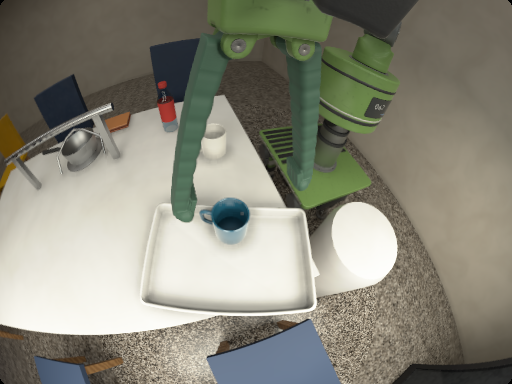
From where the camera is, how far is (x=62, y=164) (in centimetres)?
57.3

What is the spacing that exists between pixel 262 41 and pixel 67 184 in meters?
4.129

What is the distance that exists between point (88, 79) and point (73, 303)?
13.471 ft

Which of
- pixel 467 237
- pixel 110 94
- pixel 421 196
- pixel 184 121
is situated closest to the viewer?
pixel 184 121

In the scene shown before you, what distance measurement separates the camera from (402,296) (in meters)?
1.066

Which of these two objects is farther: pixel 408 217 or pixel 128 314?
pixel 408 217

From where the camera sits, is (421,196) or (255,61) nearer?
(421,196)

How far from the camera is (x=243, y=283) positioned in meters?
0.432

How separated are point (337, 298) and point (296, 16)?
1.398 metres

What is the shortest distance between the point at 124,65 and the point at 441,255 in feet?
17.464

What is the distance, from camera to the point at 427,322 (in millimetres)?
900

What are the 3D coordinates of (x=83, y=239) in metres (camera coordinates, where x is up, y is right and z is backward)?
(-0.153, -0.554, -0.423)

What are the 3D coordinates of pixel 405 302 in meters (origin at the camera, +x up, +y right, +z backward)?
(-0.902, 1.220, -1.034)

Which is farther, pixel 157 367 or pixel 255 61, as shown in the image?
pixel 255 61

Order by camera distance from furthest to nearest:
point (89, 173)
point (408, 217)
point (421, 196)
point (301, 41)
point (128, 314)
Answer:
point (408, 217) > point (421, 196) > point (89, 173) > point (128, 314) > point (301, 41)

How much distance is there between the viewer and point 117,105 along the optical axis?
214.0cm

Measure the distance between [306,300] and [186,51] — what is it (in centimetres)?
159.4

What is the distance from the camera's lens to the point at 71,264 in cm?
36.8

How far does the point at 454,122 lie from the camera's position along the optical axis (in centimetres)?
84.0

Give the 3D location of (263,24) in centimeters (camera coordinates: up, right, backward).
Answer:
(8.8, 0.4, -7.3)

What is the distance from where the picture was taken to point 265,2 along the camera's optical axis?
6.2 centimetres

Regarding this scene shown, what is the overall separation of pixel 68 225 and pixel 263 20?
785 mm

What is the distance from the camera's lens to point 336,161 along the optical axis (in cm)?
105.8
